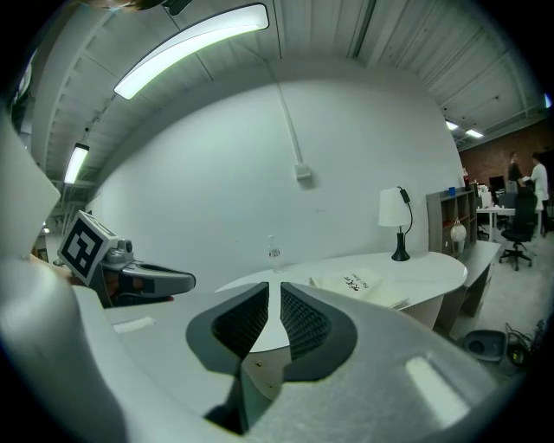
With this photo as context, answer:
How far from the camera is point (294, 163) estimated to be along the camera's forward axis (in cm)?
79.9

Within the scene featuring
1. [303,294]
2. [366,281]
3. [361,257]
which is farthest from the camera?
[361,257]

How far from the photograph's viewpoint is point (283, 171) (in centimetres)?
81.0

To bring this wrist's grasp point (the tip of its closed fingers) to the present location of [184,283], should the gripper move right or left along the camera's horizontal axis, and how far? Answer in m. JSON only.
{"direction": "left", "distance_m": 0.119}

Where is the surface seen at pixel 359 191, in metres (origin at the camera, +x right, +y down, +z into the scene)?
(0.543, -0.176, 0.751)

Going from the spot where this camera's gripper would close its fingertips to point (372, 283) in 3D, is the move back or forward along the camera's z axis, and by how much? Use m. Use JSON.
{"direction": "forward", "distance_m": 0.228}

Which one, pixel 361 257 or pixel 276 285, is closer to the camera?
pixel 276 285

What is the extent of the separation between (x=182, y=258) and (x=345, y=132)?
62.08 inches

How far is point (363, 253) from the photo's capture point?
0.755 metres

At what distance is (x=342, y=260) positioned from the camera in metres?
0.703

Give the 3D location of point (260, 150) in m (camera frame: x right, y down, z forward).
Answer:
(-0.105, -0.468, 0.826)

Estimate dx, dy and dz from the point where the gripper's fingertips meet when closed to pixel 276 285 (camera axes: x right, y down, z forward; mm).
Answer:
(12, 274, 488)

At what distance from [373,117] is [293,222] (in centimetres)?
103.5

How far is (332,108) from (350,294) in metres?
1.143

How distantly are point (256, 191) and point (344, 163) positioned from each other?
61.0cm

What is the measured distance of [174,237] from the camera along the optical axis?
936 millimetres

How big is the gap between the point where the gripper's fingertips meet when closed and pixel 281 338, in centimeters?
33.0

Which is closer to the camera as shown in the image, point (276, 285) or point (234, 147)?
point (276, 285)

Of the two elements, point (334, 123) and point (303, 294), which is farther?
point (334, 123)

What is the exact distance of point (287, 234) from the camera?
81.6 cm

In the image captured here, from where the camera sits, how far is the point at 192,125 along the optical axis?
897 mm

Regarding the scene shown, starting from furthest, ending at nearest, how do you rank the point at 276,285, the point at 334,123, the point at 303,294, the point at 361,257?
the point at 334,123 > the point at 361,257 > the point at 276,285 > the point at 303,294

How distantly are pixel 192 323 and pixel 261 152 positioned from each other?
926mm

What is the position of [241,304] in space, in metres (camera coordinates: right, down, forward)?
(-0.020, 0.051, 0.069)

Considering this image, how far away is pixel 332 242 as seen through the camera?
0.782m

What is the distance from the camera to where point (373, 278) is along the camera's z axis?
355 mm

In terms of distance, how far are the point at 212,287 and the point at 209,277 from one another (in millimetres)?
90
